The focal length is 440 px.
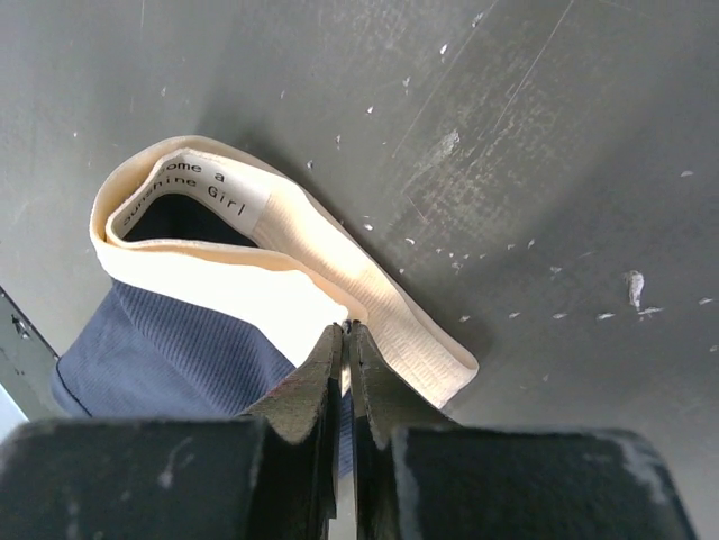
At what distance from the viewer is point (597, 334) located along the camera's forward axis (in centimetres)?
12.4

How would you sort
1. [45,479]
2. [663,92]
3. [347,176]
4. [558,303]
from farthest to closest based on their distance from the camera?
[347,176] > [558,303] > [663,92] > [45,479]

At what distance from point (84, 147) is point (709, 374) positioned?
27.2 cm

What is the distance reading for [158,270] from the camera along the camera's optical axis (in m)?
0.143

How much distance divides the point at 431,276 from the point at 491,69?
0.207ft

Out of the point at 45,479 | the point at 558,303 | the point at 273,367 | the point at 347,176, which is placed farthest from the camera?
the point at 273,367

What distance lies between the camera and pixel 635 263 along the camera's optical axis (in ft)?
0.371

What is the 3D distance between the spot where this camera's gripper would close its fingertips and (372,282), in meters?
0.019

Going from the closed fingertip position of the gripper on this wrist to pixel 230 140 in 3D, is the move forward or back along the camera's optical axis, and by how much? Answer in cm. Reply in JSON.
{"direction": "forward", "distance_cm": 2.1}

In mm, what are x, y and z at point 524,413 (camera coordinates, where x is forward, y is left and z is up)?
(144, -54, -46)

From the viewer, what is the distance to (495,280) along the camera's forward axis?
0.440 ft

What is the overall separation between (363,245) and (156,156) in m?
0.074

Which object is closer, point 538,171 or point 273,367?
point 538,171

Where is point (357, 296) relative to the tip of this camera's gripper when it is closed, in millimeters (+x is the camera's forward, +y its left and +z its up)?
(3, -3, 12)

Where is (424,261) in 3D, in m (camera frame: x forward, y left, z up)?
(0.145, -0.021, 0.004)

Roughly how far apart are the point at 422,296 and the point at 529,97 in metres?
0.068

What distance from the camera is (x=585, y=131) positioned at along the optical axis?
10.9 cm

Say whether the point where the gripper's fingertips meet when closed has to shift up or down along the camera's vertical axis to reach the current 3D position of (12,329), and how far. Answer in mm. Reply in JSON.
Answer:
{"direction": "down", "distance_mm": 25}

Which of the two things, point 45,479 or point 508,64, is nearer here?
point 45,479

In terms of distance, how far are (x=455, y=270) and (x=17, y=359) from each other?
1.324ft

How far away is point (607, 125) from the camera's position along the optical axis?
0.348 ft

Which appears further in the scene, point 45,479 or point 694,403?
point 694,403

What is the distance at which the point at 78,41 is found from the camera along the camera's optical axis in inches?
7.79

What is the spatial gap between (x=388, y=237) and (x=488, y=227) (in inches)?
1.34

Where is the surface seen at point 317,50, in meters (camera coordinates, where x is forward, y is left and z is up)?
(0.139, 0.013, 0.071)

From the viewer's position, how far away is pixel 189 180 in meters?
0.156

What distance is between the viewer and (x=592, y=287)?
0.120 meters
